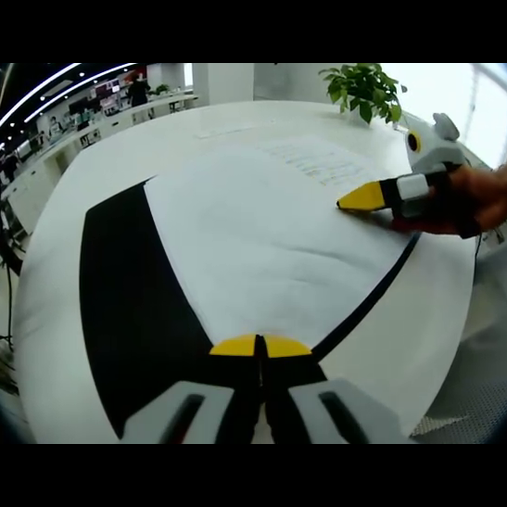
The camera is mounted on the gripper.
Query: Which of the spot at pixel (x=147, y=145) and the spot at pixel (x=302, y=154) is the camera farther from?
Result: spot at pixel (x=147, y=145)
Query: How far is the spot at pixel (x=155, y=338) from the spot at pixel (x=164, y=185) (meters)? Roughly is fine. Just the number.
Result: 0.21
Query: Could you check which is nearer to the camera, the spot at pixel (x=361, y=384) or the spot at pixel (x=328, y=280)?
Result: spot at pixel (x=361, y=384)
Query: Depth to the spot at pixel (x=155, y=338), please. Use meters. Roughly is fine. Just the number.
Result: 0.12
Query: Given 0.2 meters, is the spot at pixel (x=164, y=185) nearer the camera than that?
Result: No
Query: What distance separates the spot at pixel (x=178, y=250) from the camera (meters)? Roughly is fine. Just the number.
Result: 0.17
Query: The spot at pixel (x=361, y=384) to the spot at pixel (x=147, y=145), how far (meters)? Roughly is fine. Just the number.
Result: 0.58
